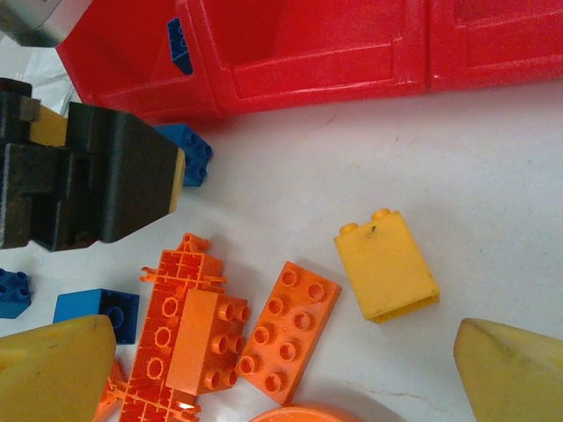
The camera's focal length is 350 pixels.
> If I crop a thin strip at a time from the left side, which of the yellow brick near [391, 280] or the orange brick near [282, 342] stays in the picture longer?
The yellow brick
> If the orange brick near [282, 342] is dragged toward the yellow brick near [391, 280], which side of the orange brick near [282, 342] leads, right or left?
Right
